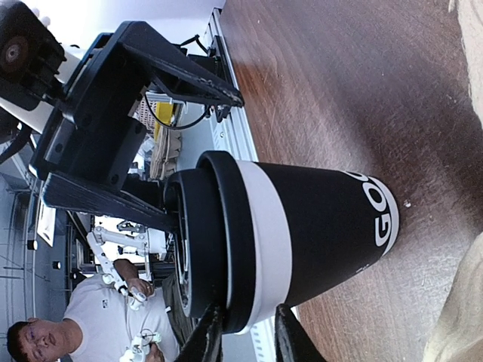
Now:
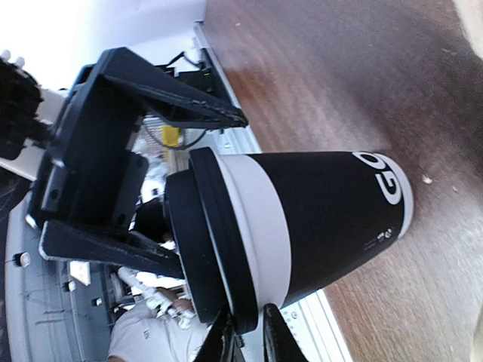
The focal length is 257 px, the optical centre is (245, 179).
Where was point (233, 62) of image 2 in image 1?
[245, 56]
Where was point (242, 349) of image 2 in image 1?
hidden
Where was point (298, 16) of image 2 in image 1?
[320, 30]
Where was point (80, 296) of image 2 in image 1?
[42, 257]
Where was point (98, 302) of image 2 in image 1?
[59, 265]
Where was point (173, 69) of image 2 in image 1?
[185, 49]
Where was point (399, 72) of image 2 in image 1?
[403, 105]
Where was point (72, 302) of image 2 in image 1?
[33, 261]
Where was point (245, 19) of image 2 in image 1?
[267, 19]
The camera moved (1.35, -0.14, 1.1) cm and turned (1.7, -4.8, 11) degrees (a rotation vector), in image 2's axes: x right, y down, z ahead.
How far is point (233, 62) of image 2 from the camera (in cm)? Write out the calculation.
Same point in image 1: (245, 56)
Lens distortion: too large to triangulate
Estimated depth ≈ 35.6 cm
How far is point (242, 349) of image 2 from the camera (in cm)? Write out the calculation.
Same point in image 1: hidden, so can't triangulate
Estimated depth ≈ 62.1 cm
